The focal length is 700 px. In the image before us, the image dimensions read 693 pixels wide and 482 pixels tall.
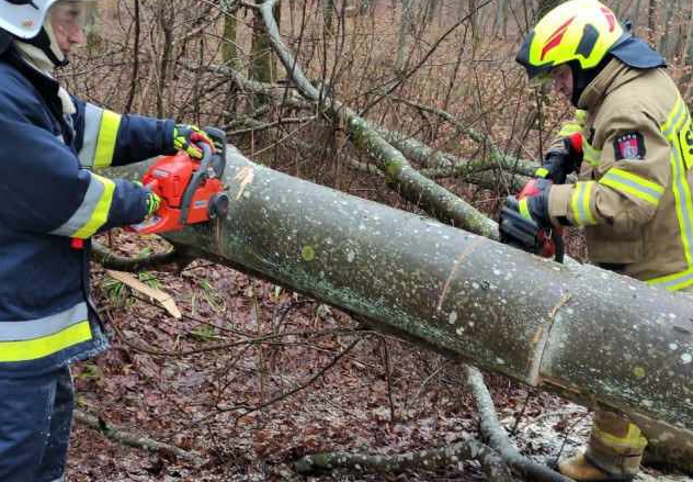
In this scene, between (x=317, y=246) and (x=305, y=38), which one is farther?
(x=305, y=38)

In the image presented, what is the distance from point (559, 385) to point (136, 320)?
331 cm

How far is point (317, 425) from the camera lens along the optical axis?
3.75 meters

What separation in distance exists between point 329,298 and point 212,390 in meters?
1.98

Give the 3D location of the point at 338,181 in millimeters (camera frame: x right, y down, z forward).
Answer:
(-57, -377, 4519)

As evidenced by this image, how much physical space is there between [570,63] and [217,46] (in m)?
3.56

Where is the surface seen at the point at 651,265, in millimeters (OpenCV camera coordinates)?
(1284, 105, 3014)

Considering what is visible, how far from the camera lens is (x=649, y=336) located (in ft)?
5.82

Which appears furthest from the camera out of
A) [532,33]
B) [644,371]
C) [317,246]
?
[532,33]

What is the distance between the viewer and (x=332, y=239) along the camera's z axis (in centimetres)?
209

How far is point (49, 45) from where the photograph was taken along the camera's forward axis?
2.16 metres

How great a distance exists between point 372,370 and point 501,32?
407cm

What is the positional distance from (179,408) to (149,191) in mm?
1988

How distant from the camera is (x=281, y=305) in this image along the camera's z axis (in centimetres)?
498

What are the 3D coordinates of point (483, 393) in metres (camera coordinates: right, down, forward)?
(0.65, 0.73, 3.36)

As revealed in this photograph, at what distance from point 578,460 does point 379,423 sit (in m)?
1.03

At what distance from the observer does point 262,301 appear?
514 centimetres

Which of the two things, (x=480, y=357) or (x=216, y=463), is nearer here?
(x=480, y=357)

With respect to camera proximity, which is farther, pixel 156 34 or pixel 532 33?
pixel 156 34

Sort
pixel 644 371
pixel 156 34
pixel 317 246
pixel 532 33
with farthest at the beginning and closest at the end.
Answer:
pixel 156 34 → pixel 532 33 → pixel 317 246 → pixel 644 371

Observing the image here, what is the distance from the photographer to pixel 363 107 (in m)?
5.26

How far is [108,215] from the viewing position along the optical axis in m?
2.03

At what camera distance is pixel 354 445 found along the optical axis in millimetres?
3515
